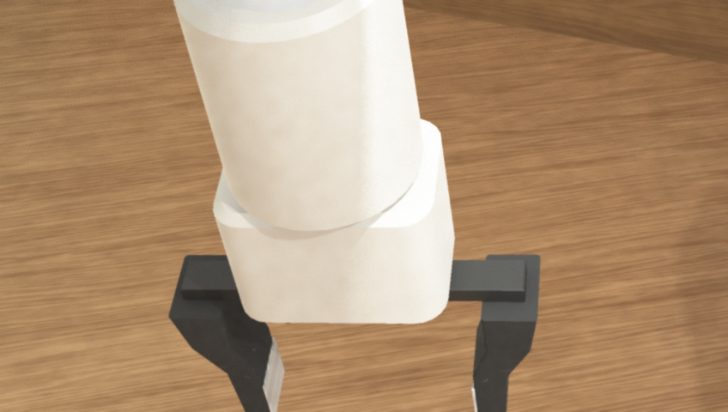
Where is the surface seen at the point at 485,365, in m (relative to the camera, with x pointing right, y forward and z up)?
(0.038, 0.441, -0.050)

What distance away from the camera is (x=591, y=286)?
2.435 m

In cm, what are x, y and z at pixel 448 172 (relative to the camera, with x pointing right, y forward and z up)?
(16.9, 282.7, 6.6)

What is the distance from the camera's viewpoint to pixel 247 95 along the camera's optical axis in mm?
347

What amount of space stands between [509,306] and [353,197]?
77 mm

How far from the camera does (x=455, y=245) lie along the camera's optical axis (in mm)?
2569

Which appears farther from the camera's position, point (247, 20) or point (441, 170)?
point (441, 170)

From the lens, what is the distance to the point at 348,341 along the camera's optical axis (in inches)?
90.43

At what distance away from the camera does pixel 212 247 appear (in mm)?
2576

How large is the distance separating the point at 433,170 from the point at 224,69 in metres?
0.077

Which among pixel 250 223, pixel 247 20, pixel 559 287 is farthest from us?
pixel 559 287

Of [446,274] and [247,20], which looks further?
[446,274]

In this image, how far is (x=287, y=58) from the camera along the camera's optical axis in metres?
0.335

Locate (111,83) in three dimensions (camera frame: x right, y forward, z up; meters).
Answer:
(-0.582, 3.261, 0.281)

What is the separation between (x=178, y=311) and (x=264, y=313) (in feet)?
0.119

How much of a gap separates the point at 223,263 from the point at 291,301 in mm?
40

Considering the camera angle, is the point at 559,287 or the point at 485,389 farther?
the point at 559,287

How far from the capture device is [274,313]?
1.370 ft

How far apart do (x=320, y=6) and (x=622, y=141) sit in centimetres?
266.7

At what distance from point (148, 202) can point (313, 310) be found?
235.9 centimetres

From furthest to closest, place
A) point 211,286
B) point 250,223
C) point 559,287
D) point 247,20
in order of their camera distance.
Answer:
point 559,287 > point 211,286 > point 250,223 > point 247,20

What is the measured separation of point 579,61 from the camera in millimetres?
3331

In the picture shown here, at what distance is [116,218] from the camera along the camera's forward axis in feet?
8.798
